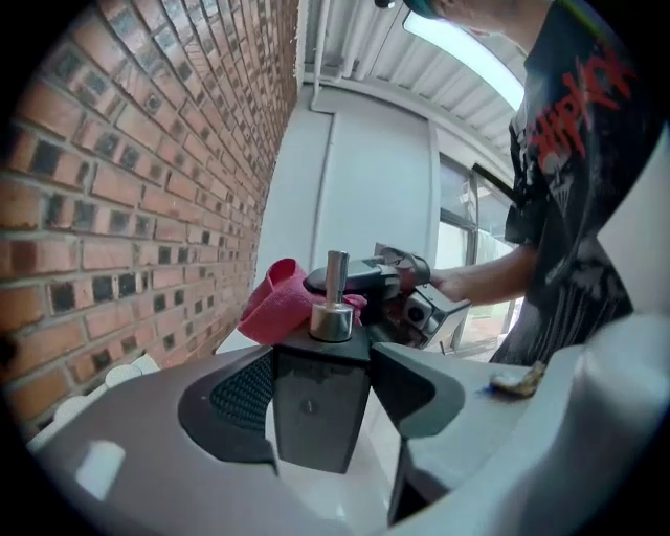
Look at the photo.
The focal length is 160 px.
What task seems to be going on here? Possibly wiping or cleaning something
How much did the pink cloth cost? The photo can't show what the cloth cost, so I can't tell.
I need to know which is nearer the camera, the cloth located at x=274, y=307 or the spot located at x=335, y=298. The spot located at x=335, y=298
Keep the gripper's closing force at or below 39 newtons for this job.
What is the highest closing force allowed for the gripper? 39 newtons
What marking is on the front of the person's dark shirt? The shirt has large, jagged red lettering on it.
